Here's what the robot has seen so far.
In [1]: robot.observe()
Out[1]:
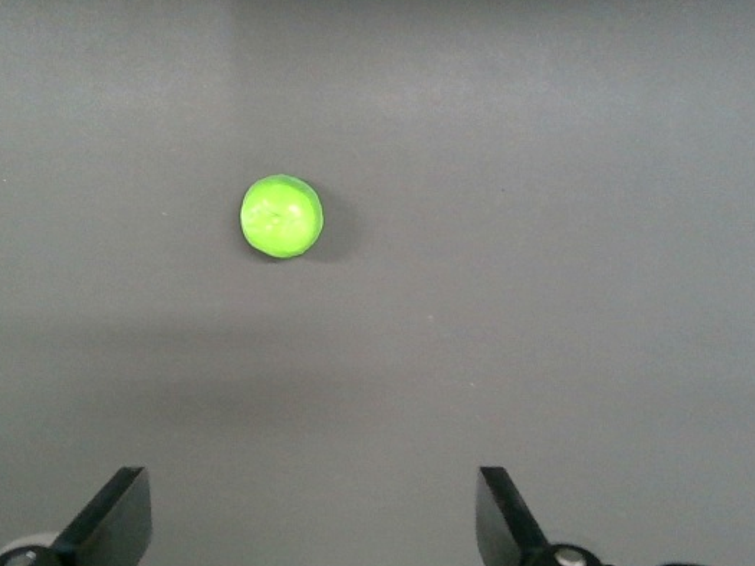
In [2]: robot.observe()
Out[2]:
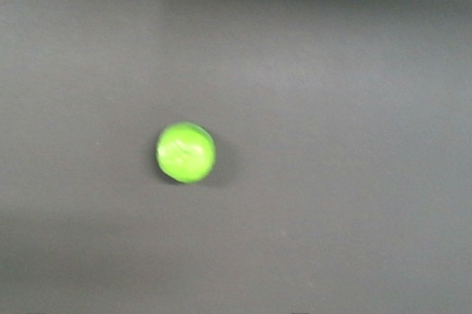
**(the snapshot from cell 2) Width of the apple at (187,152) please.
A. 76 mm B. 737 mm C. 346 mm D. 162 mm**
A. 76 mm

